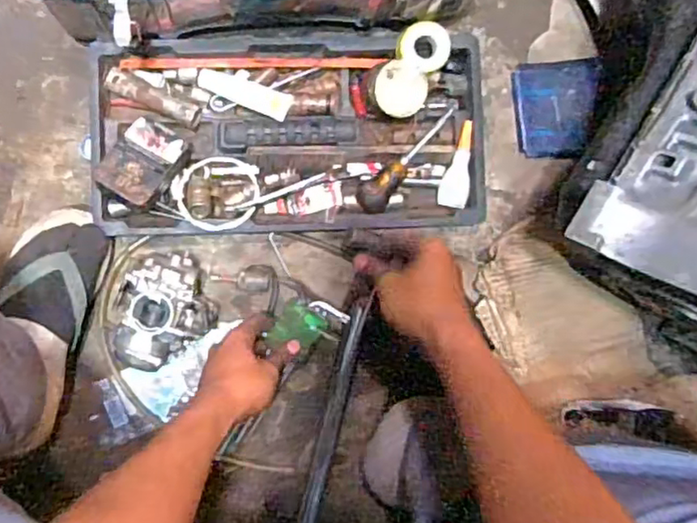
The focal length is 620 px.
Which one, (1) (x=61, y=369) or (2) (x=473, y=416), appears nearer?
(2) (x=473, y=416)

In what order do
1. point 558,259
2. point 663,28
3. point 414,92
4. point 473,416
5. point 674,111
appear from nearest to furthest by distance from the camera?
point 473,416, point 674,111, point 663,28, point 414,92, point 558,259

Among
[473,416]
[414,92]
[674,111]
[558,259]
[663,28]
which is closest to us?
[473,416]

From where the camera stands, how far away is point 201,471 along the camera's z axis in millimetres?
465

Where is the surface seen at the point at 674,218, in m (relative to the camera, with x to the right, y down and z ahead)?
(0.235, -0.033, 0.481)

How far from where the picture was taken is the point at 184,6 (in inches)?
24.56

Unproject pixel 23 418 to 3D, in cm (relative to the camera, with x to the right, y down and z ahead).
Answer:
(-30.8, 14.8, 57.2)

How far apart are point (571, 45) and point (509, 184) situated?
0.18 m

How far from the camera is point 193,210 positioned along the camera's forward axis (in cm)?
66.1

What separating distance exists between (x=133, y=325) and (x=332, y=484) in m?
0.29

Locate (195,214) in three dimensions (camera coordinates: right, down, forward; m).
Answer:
(-0.167, -0.052, 0.662)

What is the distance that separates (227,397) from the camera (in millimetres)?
532

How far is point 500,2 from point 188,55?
1.235ft

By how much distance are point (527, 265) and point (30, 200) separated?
0.56 metres

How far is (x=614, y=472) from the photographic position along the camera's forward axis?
529mm

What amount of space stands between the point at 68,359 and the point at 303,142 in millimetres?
342

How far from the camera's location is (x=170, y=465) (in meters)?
0.42

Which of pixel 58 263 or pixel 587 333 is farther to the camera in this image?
pixel 587 333

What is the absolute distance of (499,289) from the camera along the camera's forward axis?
0.71 meters

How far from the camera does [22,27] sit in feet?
2.18

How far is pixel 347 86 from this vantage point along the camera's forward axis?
69.2 cm

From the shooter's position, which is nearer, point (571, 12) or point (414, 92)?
point (414, 92)

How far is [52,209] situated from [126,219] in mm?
87
